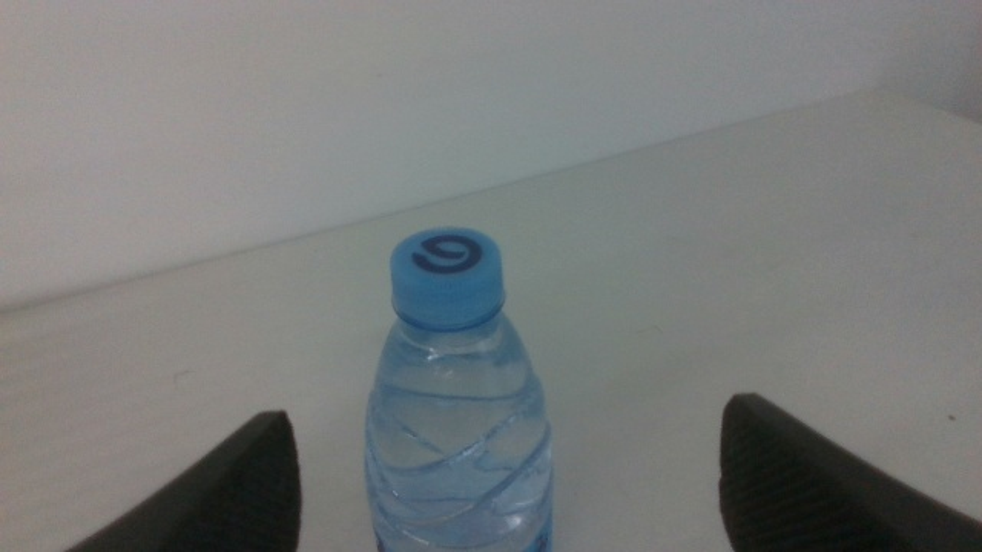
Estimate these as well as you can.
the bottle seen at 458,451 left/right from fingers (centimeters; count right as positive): -1.5
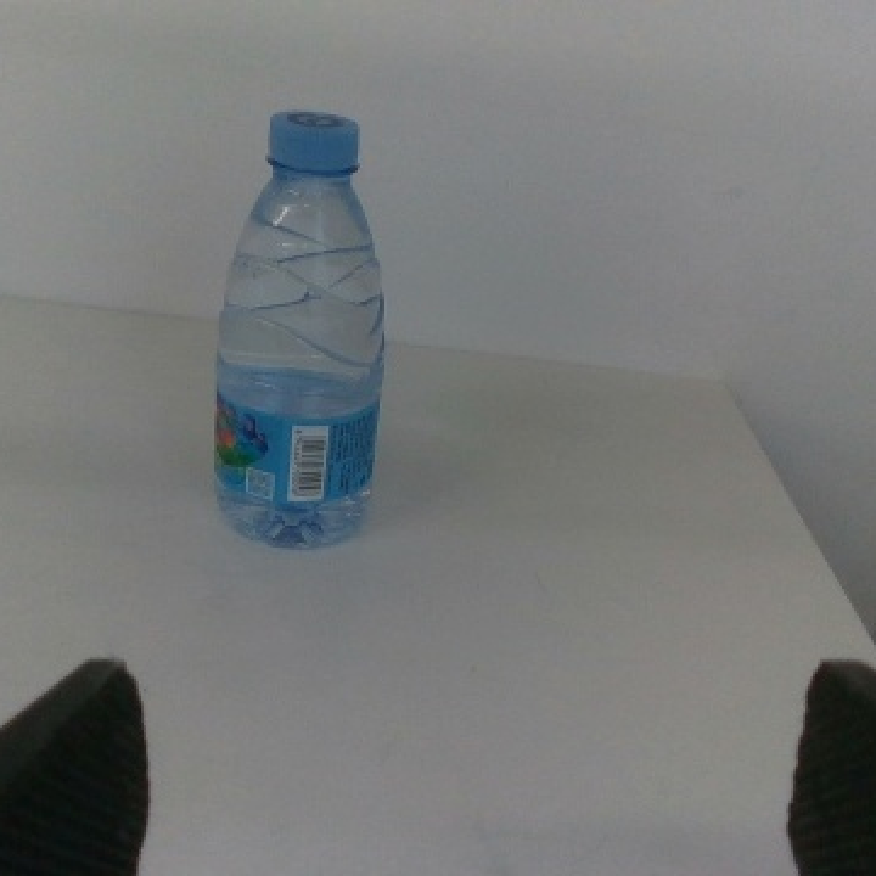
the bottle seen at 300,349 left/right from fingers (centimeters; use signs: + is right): -5.2
